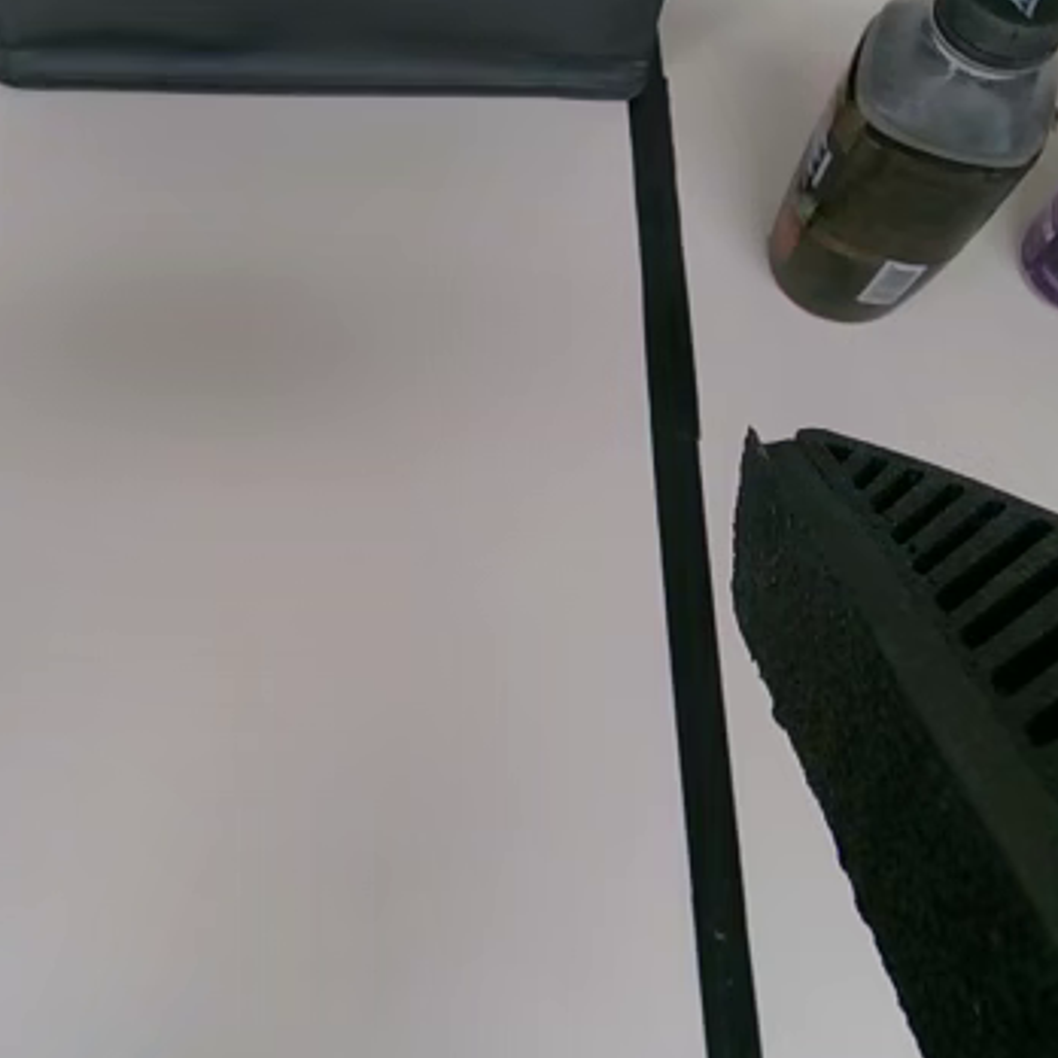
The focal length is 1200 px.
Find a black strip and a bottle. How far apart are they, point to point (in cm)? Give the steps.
Black strip: at (691, 582), depth ~ 44.8 cm
Bottle: at (934, 126), depth ~ 38.4 cm
Difference across the image ~ 17.0 cm
Depth difference = 44.8 - 38.4 = 6.4 cm
Total distance = sqrt(difference across the image**2 + depth difference**2) = sqrt(17.0**2 + 6.4**2) = 18.2 cm
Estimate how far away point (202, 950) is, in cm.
39.3
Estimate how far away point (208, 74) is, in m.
0.533
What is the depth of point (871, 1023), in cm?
38.6
